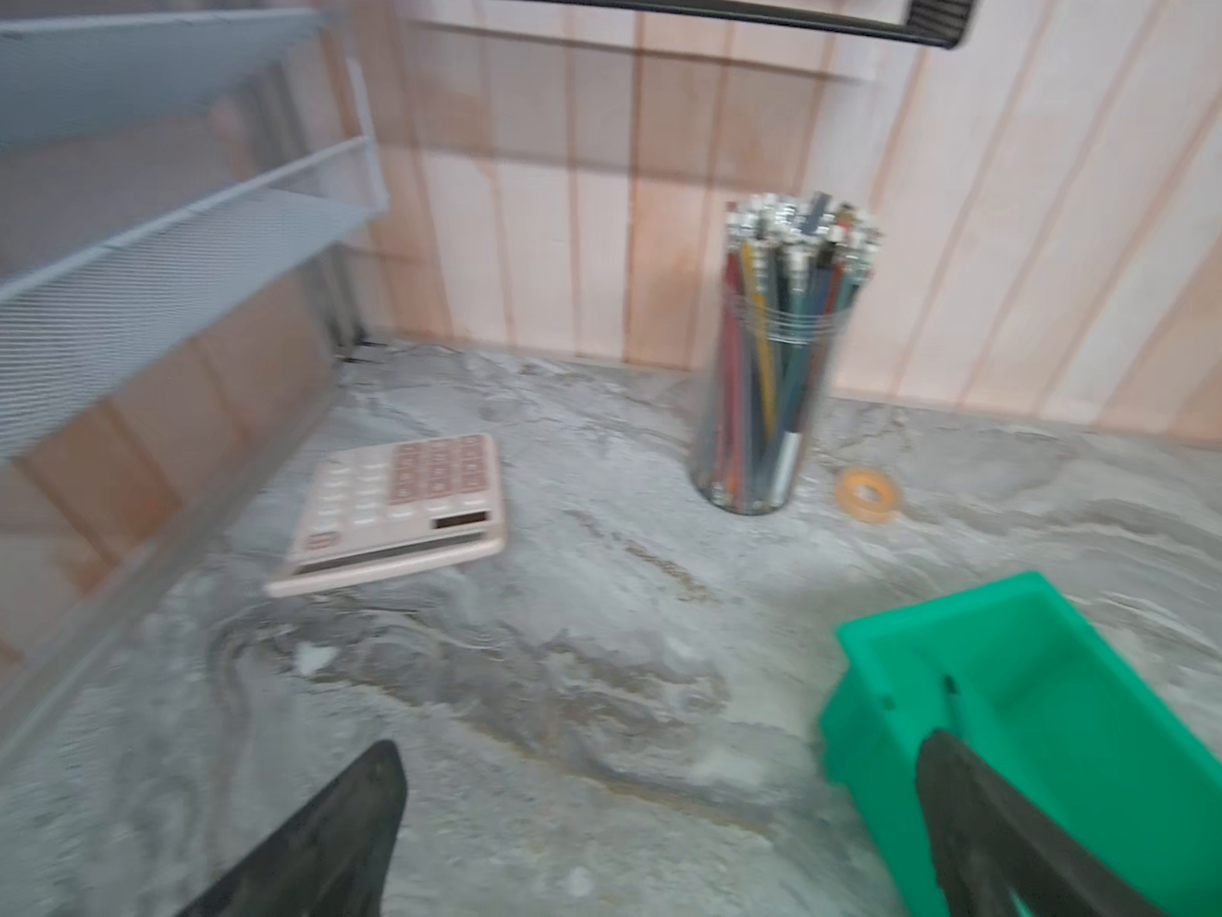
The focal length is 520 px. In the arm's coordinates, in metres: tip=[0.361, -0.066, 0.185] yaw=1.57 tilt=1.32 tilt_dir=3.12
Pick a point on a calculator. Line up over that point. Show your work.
Calculator: at (405, 510)
Where the gripper would land: below the picture
Gap right in the picture ≈ -0.152 m
Gap up in the picture ≈ 0.199 m
Picture right, in the arm's axes = (cos(yaw), sin(yaw)) = (cos(1.57), sin(1.57)) = (0.001, 1.000)
Picture up, in the arm's axes = (-sin(yaw), cos(yaw)) = (-1.000, 0.001)
Move = gap right · picture right + gap up · picture up = -0.152 · (0.001, 1.000) + 0.199 · (-1.000, 0.001) = (-0.199, -0.152) m
Target = tip + move = (0.361, -0.066) + (-0.199, -0.152) = (0.162, -0.218) m
Distance to move = √((-0.199)² + (-0.152)²) = 0.250 m
Lined up to begin with (within 0.02 m)? 0.250 ≥ 0.02, so no
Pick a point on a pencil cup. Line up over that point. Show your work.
Pencil cup: at (775, 350)
Where the gripper would land: below the picture
Gap right in the picture ≈ 0.072 m
Gap up in the picture ≈ 0.230 m
Picture right, in the arm's axes = (cos(yaw), sin(yaw)) = (cos(1.57), sin(1.57)) = (0.001, 1.000)
Picture up, in the arm's axes = (-sin(yaw), cos(yaw)) = (-1.000, 0.001)
Move = gap right · picture right + gap up · picture up = 0.072 · (0.001, 1.000) + 0.230 · (-1.000, 0.001) = (-0.230, 0.072) m
Target = tip + move = (0.361, -0.066) + (-0.230, 0.072) = (0.131, 0.006) m
Distance to move = √((-0.230)² + 0.072²) = 0.241 m
Lined up to begin with (within 0.02 m)? 0.241 ≥ 0.02, so no
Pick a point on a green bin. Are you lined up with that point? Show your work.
Green bin: at (1052, 703)
Where the gripper would land: below the picture
Gap right in the picture ≈ 0.203 m
Gap up in the picture ≈ 0.078 m
Picture right, in the arm's axes = (cos(yaw), sin(yaw)) = (cos(1.57), sin(1.57)) = (0.001, 1.000)
Picture up, in the arm's axes = (-sin(yaw), cos(yaw)) = (-1.000, 0.001)
Move = gap right · picture right + gap up · picture up = 0.203 · (0.001, 1.000) + 0.078 · (-1.000, 0.001) = (-0.078, 0.203) m
Target = tip + move = (0.361, -0.066) + (-0.078, 0.203) = (0.283, 0.137) m
Distance to move = √((-0.078)² + 0.203²) = 0.217 m
Lined up (within 0.02 m)? 0.217 ≥ 0.02, so no
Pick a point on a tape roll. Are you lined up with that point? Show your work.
Tape roll: at (867, 495)
Where the gripper would land: below the picture
Gap right in the picture ≈ 0.172 m
Gap up in the picture ≈ 0.242 m
Picture right, in the arm's axes = (cos(yaw), sin(yaw)) = (cos(1.57), sin(1.57)) = (0.001, 1.000)
Picture up, in the arm's axes = (-sin(yaw), cos(yaw)) = (-1.000, 0.001)
Move = gap right · picture right + gap up · picture up = 0.172 · (0.001, 1.000) + 0.242 · (-1.000, 0.001) = (-0.242, 0.172) m
Target = tip + move = (0.361, -0.066) + (-0.242, 0.172) = (0.119, 0.106) m
Distance to move = √((-0.242)² + 0.172²) = 0.297 m
Lined up (within 0.02 m)? 0.297 ≥ 0.02, so no
